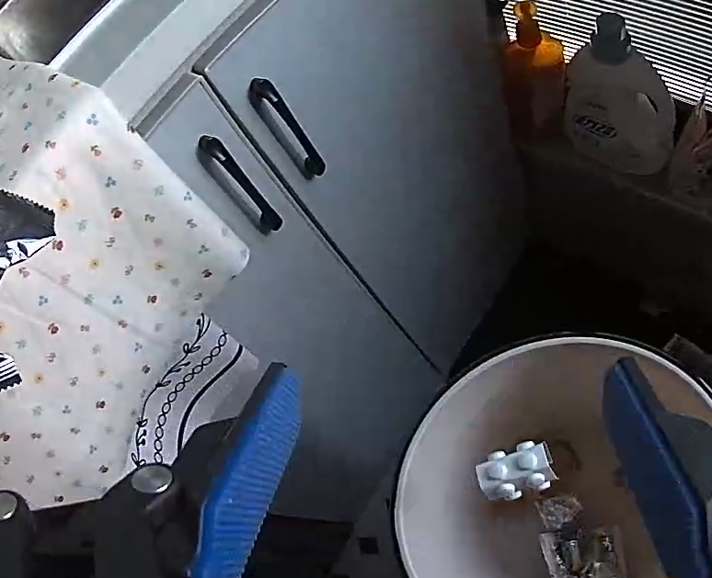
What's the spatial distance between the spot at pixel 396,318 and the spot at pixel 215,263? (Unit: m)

0.411 metres

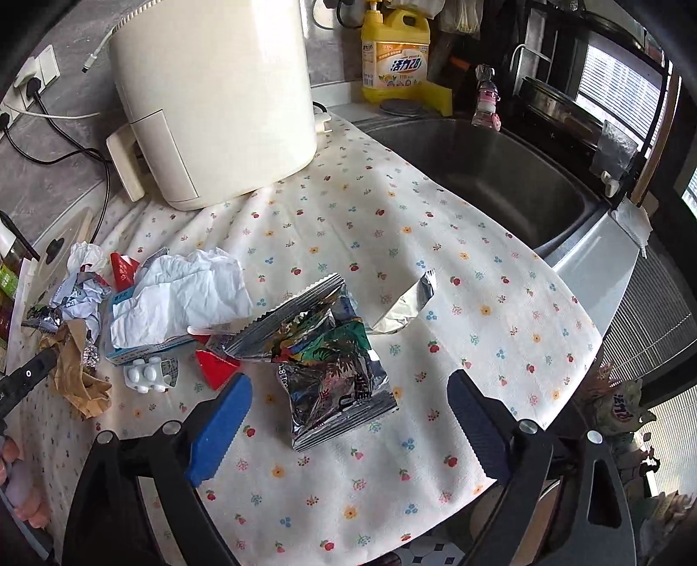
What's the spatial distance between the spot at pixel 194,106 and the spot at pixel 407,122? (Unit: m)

0.363 metres

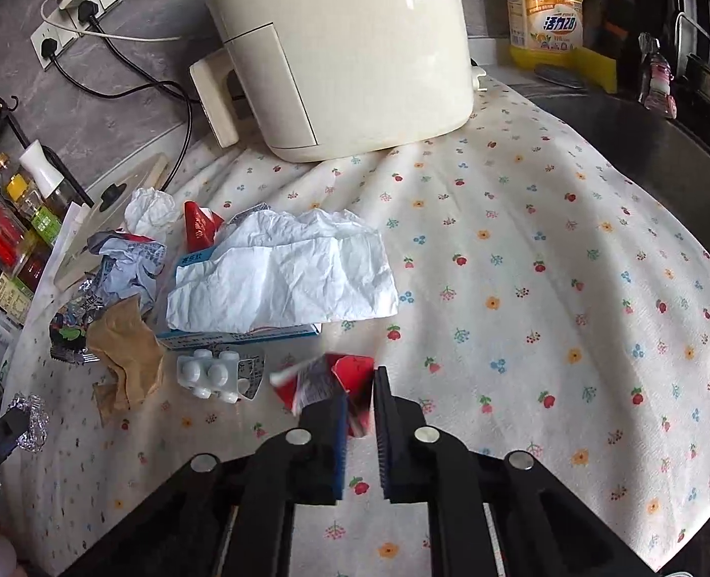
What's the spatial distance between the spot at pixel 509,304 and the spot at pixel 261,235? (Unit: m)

0.138 metres

